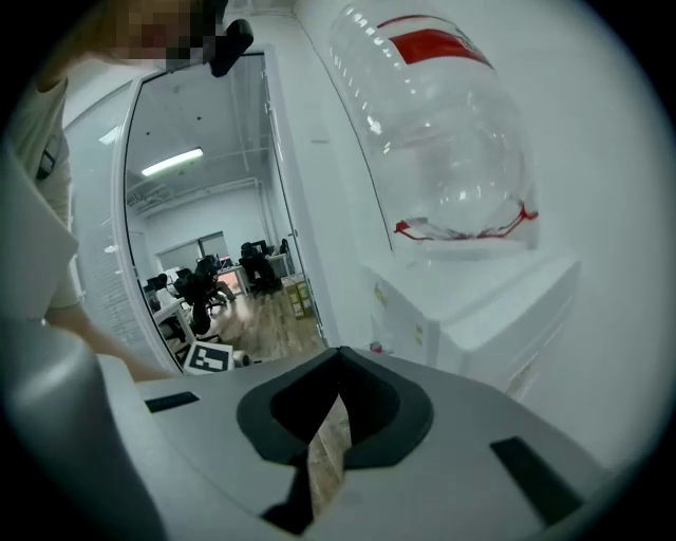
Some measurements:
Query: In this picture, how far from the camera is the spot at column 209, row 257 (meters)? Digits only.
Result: 3.131
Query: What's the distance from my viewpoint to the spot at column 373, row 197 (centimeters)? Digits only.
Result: 59.8
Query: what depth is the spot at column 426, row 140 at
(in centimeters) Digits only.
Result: 31.2
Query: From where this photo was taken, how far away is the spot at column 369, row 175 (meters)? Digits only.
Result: 0.577
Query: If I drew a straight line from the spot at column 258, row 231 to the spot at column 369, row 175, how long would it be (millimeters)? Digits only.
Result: 3917
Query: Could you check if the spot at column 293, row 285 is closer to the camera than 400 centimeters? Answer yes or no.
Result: Yes.
